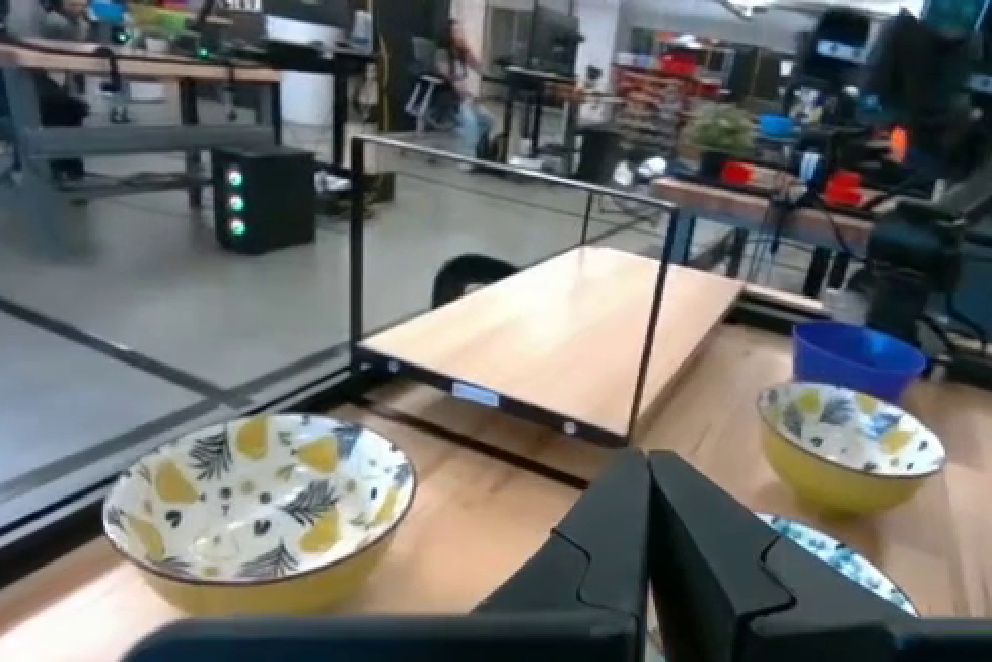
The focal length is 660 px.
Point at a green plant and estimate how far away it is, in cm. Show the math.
Location: (723, 133)
Opposite edges: (686, 128), (753, 128)
Span in pixels = 753 - 686 = 67 px
True span ≈ 19.5 cm
Distance from the camera = focal length × true span / span in pixels = 660 × 19.5 / 67 = 192.1 cm
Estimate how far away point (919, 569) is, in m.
0.388
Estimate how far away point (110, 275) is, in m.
2.759
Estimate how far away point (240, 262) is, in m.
3.125
